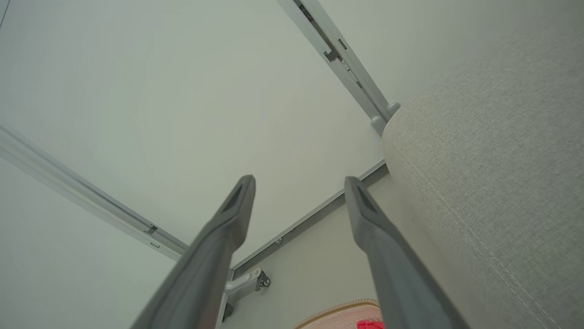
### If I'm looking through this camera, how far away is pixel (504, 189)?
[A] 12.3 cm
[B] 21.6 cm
[B]

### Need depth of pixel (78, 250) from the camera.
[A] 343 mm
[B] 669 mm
[B]

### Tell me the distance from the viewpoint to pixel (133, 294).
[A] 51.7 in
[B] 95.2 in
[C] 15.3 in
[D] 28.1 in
[D]

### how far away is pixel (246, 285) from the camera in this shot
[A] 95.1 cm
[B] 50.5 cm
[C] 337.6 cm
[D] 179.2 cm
[A]

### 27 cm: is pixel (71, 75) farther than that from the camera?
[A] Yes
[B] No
[A]

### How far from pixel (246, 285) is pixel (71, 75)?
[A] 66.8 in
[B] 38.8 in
[B]

